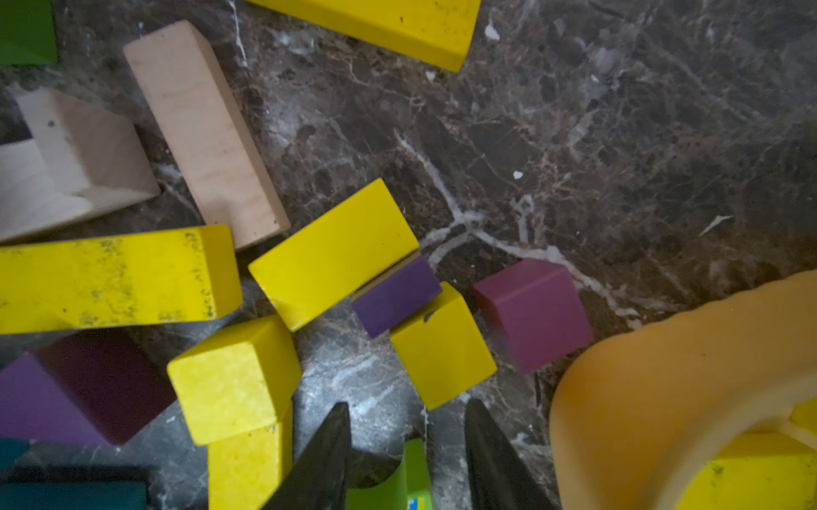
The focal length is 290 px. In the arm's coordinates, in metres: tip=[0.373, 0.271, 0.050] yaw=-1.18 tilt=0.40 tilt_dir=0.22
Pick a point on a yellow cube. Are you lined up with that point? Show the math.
Yellow cube: pixel (441, 349)
Going straight down, the gripper lands at: (402, 364)
Gap right in the image: about 0.012 m
Gap up in the image: about 0.018 m
Image right, in the arm's axes = (cos(yaw), sin(yaw)) = (cos(-1.18), sin(-1.18)) = (0.381, -0.925)
Image up, in the arm's axes = (-sin(yaw), cos(yaw)) = (0.925, 0.381)
Move = gap right * image right + gap up * image up = 0.012 * (0.381, -0.925) + 0.018 * (0.925, 0.381) = (0.021, -0.004) m
New position = tip + move = (0.373, 0.271) + (0.021, -0.004) = (0.394, 0.267) m
Distance to move = sqrt(0.021^2 + (-0.004)^2) = 0.021 m
Lined up (within 0.02 m)? 0.021 >= 0.02, so no
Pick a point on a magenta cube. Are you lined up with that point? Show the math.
Magenta cube: pixel (533, 313)
Going straight down, the gripper lands at: (402, 364)
Gap right in the image: about 0.046 m
Gap up in the image: about 0.030 m
Image right, in the arm's axes = (cos(yaw), sin(yaw)) = (cos(-1.18), sin(-1.18)) = (0.381, -0.925)
Image up, in the arm's axes = (-sin(yaw), cos(yaw)) = (0.925, 0.381)
Move = gap right * image right + gap up * image up = 0.046 * (0.381, -0.925) + 0.030 * (0.925, 0.381) = (0.045, -0.031) m
New position = tip + move = (0.373, 0.271) + (0.045, -0.031) = (0.418, 0.240) m
Distance to move = sqrt(0.045^2 + (-0.031)^2) = 0.055 m
Lined up (within 0.02 m)? 0.055 >= 0.02, so no
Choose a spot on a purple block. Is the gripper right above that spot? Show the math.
Purple block: pixel (395, 296)
Going straight down, the gripper lands at: (402, 364)
Gap right in the image: about -0.004 m
Gap up in the image: about 0.036 m
Image right, in the arm's axes = (cos(yaw), sin(yaw)) = (cos(-1.18), sin(-1.18)) = (0.381, -0.925)
Image up, in the arm's axes = (-sin(yaw), cos(yaw)) = (0.925, 0.381)
Move = gap right * image right + gap up * image up = -0.004 * (0.381, -0.925) + 0.036 * (0.925, 0.381) = (0.032, 0.017) m
New position = tip + move = (0.373, 0.271) + (0.032, 0.017) = (0.405, 0.288) m
Distance to move = sqrt(0.032^2 + 0.017^2) = 0.036 m
Lined up (within 0.02 m)? 0.036 >= 0.02, so no
